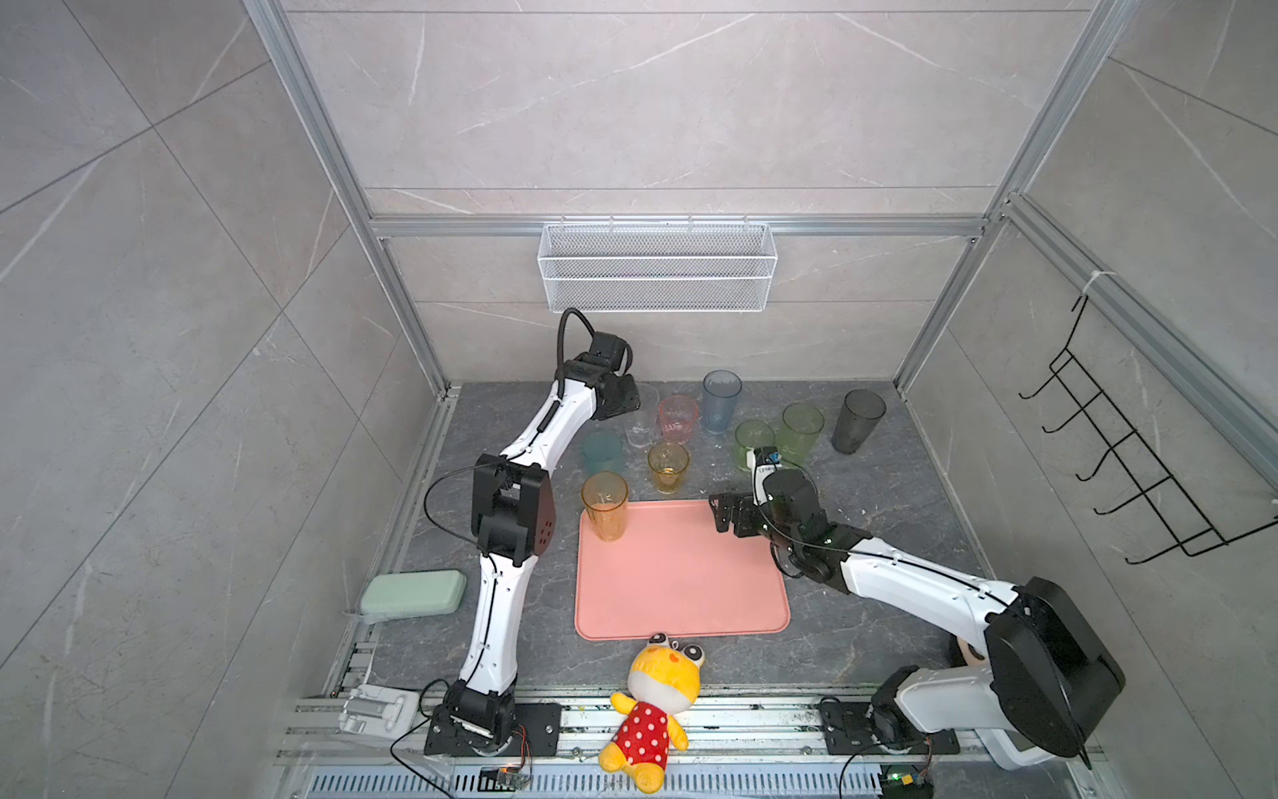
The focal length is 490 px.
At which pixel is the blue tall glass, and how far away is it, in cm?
(721, 392), 103.4 cm
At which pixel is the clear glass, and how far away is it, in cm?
(639, 437), 109.4 cm
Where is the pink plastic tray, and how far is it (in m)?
(670, 563), 0.927 m
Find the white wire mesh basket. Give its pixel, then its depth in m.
(578, 277), 0.958 m
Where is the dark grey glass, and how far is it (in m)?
(862, 409), 1.005 m
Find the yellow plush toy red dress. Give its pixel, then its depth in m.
(664, 678), 0.730 m
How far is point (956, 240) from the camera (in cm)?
99.1
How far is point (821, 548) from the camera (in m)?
0.638
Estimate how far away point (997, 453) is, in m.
0.983
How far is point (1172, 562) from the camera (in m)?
0.635
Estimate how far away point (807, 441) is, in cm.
100.2
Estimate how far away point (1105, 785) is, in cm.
72.7
